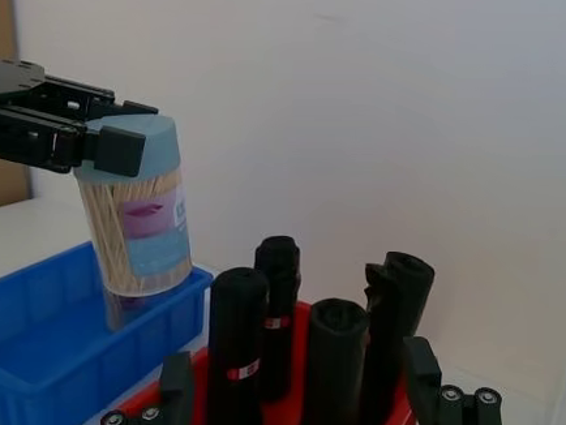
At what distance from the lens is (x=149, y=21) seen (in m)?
0.70

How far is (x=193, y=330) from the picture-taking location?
585mm

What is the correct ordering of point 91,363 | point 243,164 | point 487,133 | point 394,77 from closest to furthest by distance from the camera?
point 91,363 → point 487,133 → point 394,77 → point 243,164

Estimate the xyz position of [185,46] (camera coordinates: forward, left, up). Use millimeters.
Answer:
(672, 128, 220)

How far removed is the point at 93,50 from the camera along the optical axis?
0.78 meters

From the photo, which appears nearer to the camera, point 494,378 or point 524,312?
point 524,312

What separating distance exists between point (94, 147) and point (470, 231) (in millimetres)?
417

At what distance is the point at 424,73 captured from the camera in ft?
1.67

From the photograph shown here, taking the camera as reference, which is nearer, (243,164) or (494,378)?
(494,378)

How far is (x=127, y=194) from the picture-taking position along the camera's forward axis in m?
0.24

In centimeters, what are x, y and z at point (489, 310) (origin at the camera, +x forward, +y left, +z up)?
(54.1, -21.8, -10.4)

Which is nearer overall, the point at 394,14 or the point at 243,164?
the point at 394,14

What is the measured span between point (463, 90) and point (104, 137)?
0.38 m

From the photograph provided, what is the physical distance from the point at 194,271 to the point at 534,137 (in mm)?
383

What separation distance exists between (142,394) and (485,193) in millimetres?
365

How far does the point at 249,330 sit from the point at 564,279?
1.022ft

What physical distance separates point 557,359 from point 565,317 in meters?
0.05

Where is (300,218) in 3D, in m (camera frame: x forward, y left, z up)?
(0.648, -0.022, -0.007)

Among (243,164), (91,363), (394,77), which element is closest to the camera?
(91,363)

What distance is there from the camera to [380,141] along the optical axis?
1.823 feet

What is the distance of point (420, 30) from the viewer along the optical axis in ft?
1.63

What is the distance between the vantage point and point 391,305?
0.42 m

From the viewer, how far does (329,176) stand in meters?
0.61
